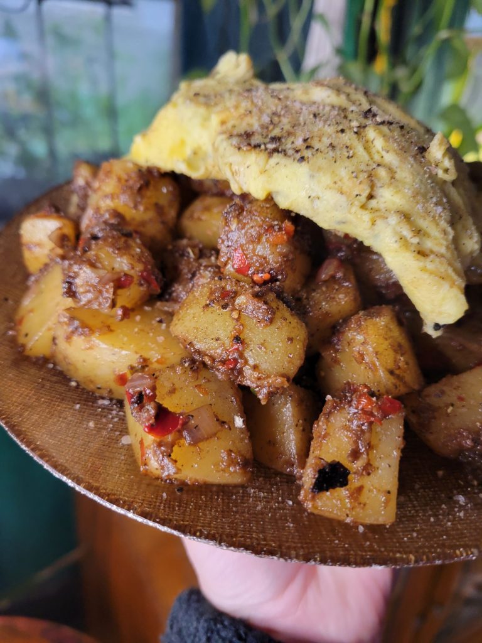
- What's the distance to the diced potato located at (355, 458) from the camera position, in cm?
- Roughly 19.8 cm.
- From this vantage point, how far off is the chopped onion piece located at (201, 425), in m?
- Roughly 0.200 m.
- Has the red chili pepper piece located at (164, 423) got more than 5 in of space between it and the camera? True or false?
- True.
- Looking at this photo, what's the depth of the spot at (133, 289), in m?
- Roughly 0.230 m.
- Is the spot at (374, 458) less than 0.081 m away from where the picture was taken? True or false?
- False.
